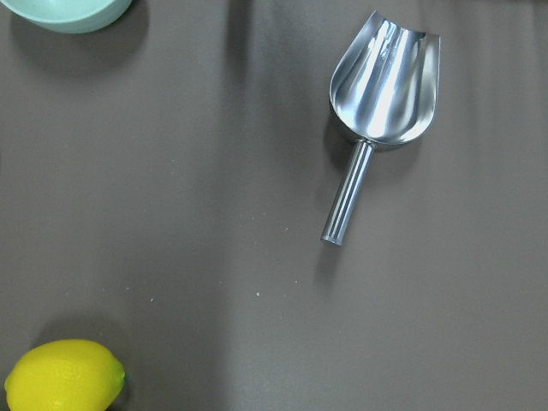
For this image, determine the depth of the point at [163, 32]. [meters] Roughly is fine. approximately 0.39 meters
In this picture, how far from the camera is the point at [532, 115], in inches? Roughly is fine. approximately 15 inches
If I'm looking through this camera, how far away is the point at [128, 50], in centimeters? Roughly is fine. approximately 39 centimeters
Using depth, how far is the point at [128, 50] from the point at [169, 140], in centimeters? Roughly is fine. approximately 10 centimeters
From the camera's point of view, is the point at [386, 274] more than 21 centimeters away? yes
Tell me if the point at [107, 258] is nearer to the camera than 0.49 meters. yes
